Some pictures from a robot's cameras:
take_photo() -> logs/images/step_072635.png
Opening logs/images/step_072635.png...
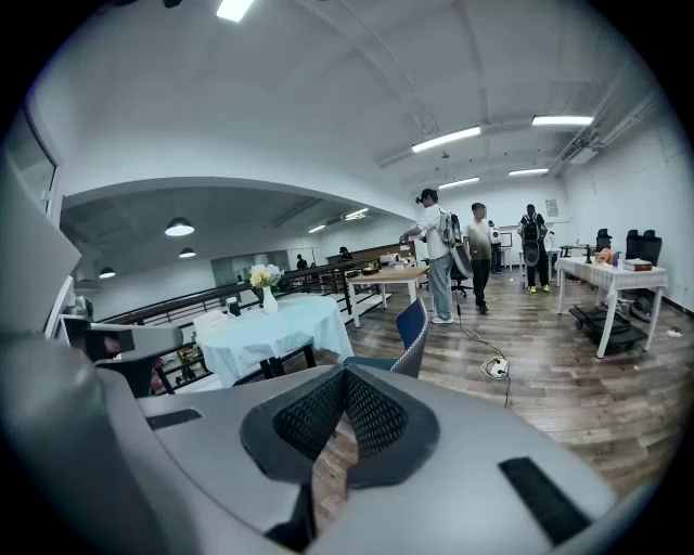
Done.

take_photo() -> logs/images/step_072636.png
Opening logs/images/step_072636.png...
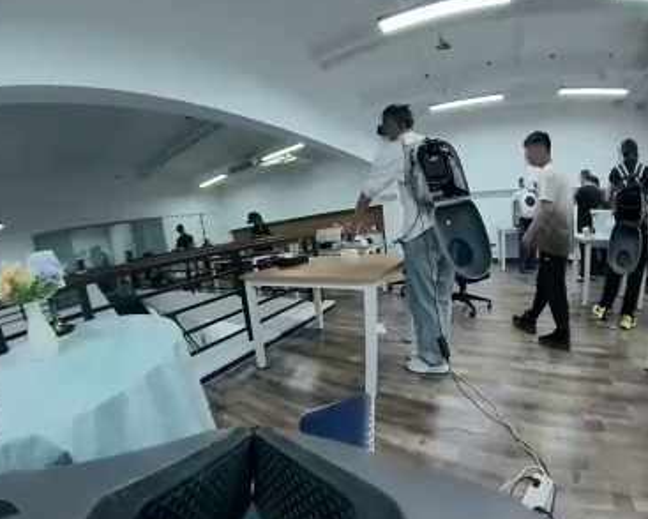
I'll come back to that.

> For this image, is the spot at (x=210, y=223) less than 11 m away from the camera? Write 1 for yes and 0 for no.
1
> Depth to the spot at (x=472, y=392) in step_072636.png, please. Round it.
It's about 1.5 m away.
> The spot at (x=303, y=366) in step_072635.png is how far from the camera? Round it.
Close to 1.6 m.
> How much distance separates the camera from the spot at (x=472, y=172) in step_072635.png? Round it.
Depth: 3.8 m.
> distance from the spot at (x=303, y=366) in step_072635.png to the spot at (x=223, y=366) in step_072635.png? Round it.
It's about 1.1 m.
